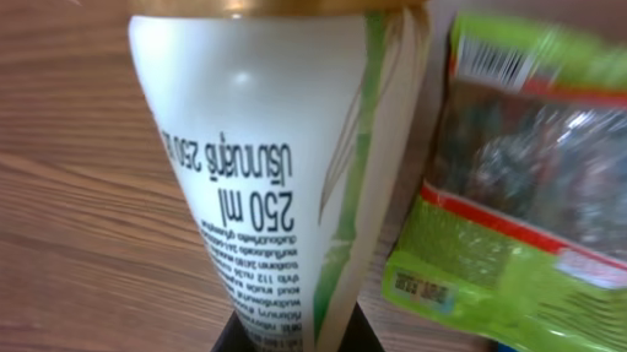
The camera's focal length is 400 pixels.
Question: farther from camera: point x=394, y=271 or point x=252, y=258?
Answer: Point x=394, y=271.

Question: Does point x=1, y=280 or point x=221, y=183 sit farther from the camera?
Answer: Point x=1, y=280.

Question: Report the depth value at point x=474, y=88. Roughly is fine. Spell it out.
Answer: Twenty-three centimetres.

Question: How far off is point x=433, y=86 from whoever took this picture? Roughly is fine. Spell it out.
Answer: Twenty-four centimetres.

Question: Depth reading at point x=464, y=254? Roughly is fine. Spell it out.
Answer: Twenty-four centimetres.

Question: Could you tell me how far apart point x=474, y=88 and point x=464, y=254 really are? Roughly is fine. Spell it out.
Answer: Ten centimetres.

